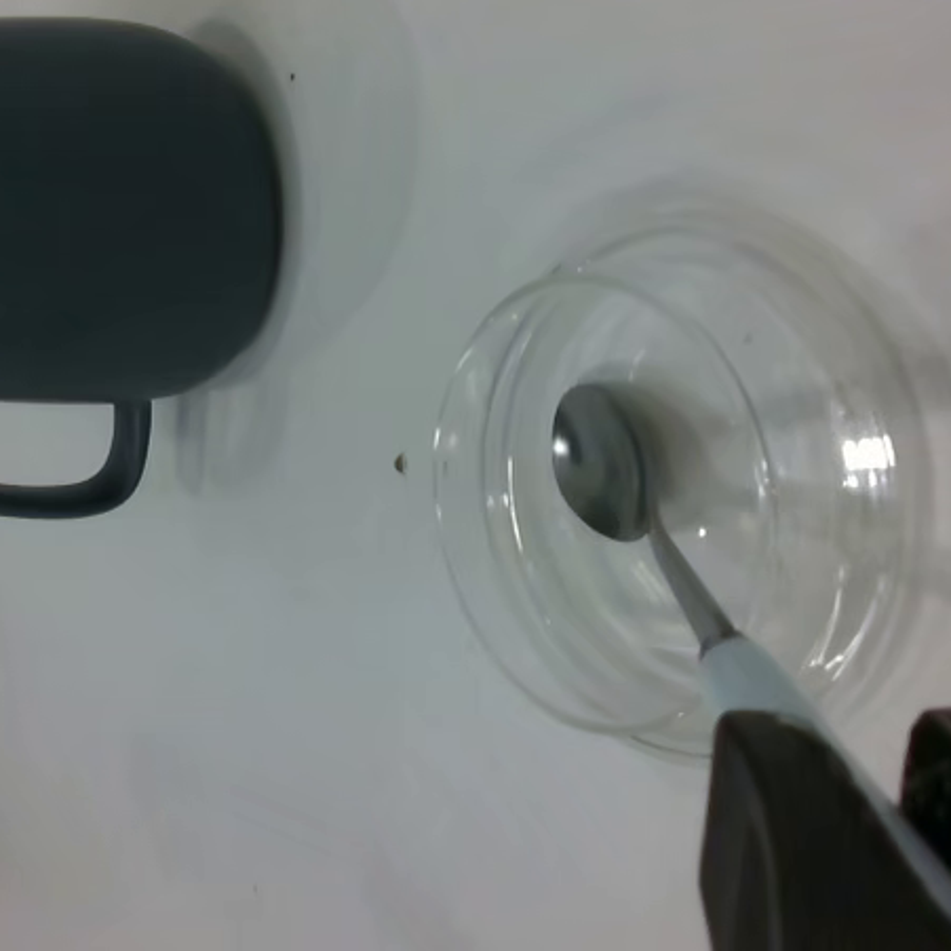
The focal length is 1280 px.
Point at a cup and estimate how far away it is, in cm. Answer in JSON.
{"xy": [51, 190], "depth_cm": 27.1}
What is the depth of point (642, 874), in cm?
23.3
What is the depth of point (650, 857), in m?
0.231
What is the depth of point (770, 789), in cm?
10.6
